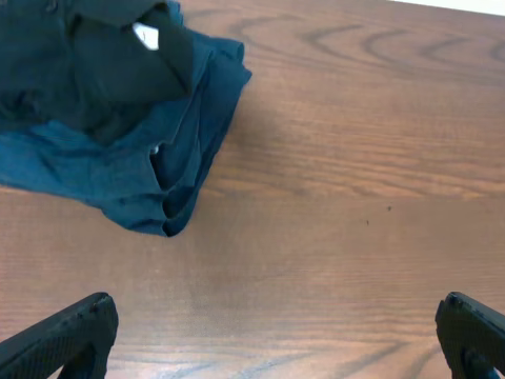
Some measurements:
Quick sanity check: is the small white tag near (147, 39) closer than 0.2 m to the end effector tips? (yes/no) no
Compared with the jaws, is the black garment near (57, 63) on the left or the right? left
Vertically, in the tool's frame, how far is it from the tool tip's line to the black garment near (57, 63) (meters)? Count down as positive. -0.041
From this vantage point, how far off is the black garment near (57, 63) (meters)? 0.299
